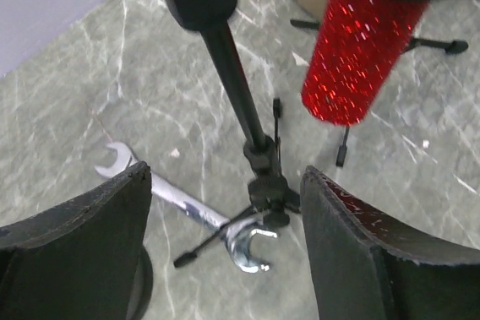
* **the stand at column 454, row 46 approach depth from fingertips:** 23.6 cm.
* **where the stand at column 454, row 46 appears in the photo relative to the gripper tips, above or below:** Above.
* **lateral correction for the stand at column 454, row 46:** Right.
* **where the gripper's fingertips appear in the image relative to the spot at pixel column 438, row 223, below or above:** Above.
